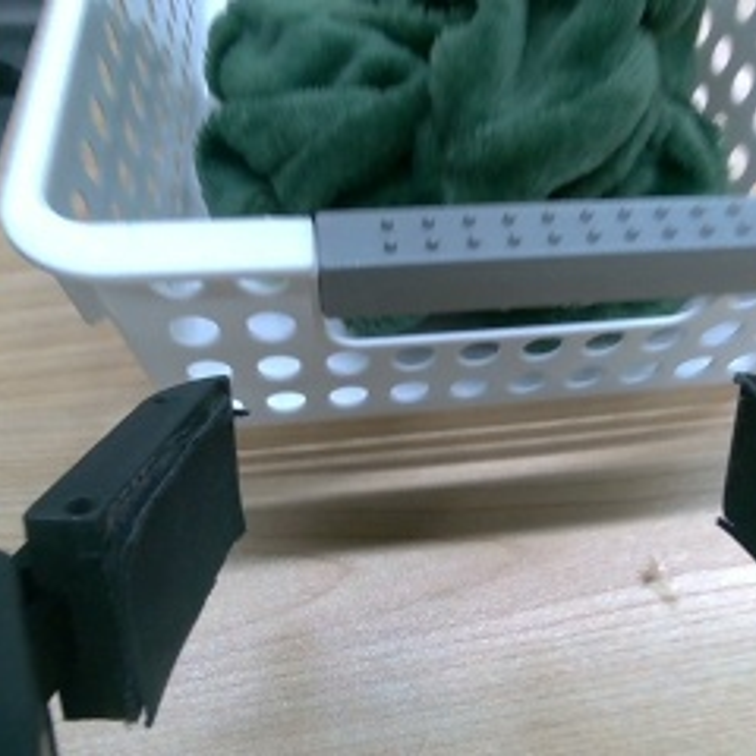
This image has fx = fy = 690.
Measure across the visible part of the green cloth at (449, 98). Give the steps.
Real span ≈ 12.3 cm
Endpoints: (219, 109), (695, 87)
Span in pixels = √((695 - 219)² + (109 - 87)²) = 477 px
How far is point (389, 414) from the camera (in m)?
0.169
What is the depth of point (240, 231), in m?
0.105
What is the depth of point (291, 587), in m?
0.151
